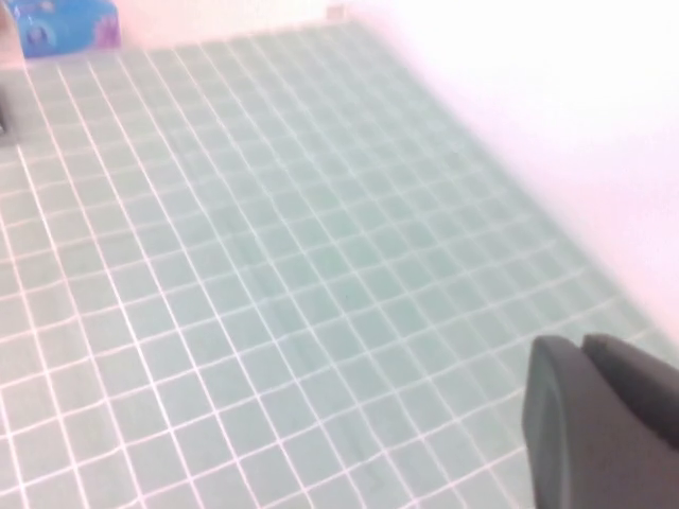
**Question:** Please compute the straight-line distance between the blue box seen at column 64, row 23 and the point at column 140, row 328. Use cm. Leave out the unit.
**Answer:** 54.2

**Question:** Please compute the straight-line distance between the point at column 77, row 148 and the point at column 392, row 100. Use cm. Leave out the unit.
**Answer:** 47.1

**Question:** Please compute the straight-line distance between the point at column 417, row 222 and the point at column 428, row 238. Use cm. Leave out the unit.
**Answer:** 3.0

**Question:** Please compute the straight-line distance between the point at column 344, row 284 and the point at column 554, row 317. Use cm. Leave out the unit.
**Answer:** 24.7

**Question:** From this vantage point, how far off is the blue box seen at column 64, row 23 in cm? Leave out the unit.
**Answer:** 93.9

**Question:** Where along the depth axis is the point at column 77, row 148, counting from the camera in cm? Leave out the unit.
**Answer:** 82.3

